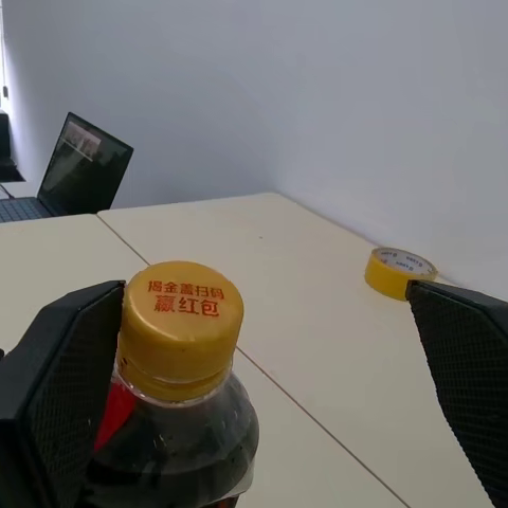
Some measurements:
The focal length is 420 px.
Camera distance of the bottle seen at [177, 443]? 0.097 metres
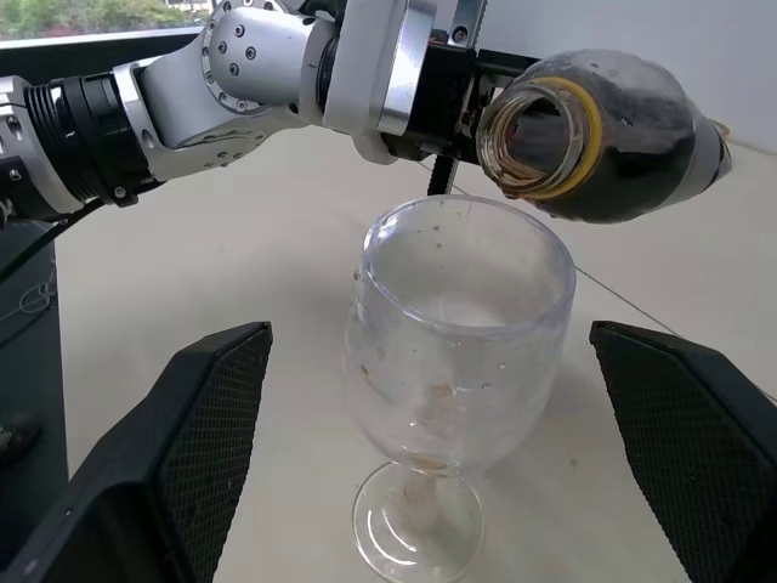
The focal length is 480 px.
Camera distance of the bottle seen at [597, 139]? 0.122 metres
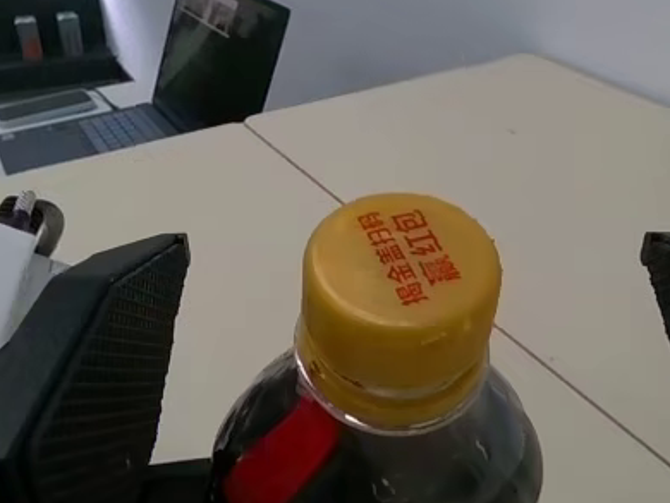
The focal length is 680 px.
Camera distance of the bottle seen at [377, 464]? 0.093 metres
